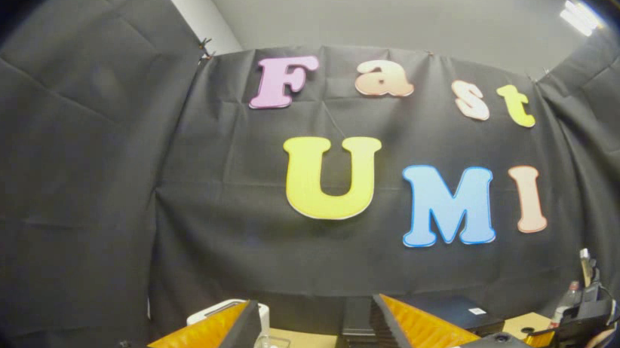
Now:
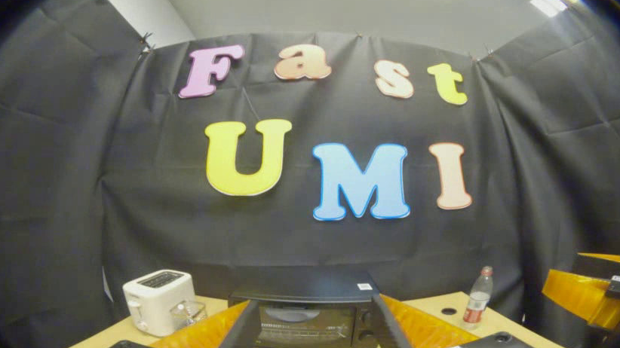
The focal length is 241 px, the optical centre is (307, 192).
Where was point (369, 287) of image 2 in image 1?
[481, 311]
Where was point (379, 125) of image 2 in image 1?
[463, 147]
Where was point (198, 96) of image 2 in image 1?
[272, 107]
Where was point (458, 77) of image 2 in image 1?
[524, 99]
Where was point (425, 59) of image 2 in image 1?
[493, 80]
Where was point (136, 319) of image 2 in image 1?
out of view
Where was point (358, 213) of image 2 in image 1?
[448, 239]
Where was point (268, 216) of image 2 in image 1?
[354, 242]
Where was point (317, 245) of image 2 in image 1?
[406, 273]
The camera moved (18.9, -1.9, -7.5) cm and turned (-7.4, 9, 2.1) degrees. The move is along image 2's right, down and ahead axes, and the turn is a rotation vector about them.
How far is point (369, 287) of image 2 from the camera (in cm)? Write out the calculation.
In image 1: (481, 311)
Lens distortion: too large to triangulate
Estimated depth ≈ 55.3 cm
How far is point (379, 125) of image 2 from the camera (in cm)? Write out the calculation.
In image 1: (463, 147)
Lens distortion: too large to triangulate
Estimated depth ≈ 92.5 cm
